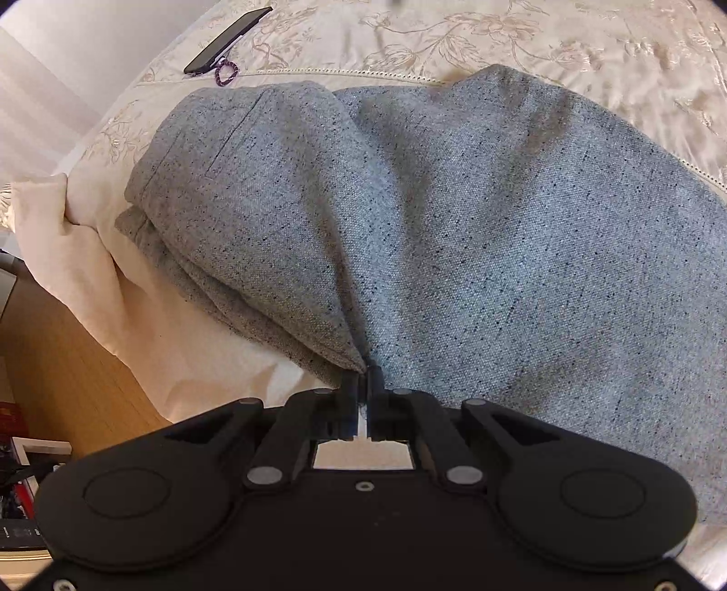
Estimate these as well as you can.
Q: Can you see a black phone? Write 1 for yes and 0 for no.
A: 1
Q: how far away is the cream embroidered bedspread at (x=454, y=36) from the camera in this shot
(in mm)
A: 246
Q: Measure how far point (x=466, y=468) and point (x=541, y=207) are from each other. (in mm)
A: 151
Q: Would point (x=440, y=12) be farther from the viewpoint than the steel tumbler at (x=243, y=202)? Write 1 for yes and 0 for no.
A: No steel tumbler in this image.
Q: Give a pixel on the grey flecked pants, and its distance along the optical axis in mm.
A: (x=454, y=218), 187 mm
